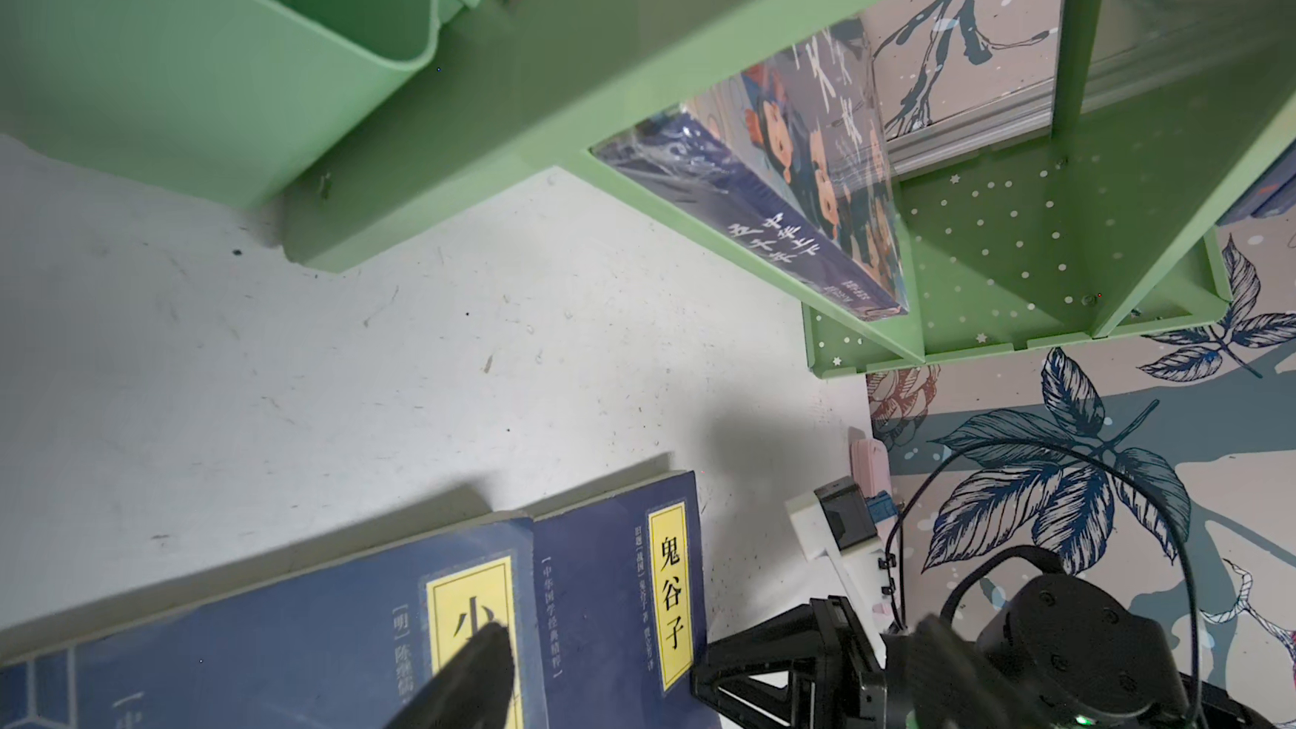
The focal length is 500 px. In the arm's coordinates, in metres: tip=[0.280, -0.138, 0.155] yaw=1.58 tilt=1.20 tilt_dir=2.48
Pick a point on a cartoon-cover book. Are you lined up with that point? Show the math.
Cartoon-cover book: at (767, 156)
Going straight down, the gripper lands at: (356, 609)
Gap right in the picture: about 0.014 m
Gap up in the picture: about 0.111 m
Picture right, in the arm's axes = (cos(yaw), sin(yaw)) = (cos(1.58), sin(1.58)) = (-0.009, 1.000)
Picture up, in the arm's axes = (-sin(yaw), cos(yaw)) = (-1.000, -0.009)
Move = gap right * picture right + gap up * picture up = 0.014 * (-0.009, 1.000) + 0.111 * (-1.000, -0.009) = (-0.111, 0.013) m
New position = tip + move = (0.280, -0.138) + (-0.111, 0.013) = (0.169, -0.125) m
Distance to move = sqrt((-0.111)^2 + 0.013^2) = 0.112 m
Lined up (within 0.02 m)? 0.112 >= 0.02, so no
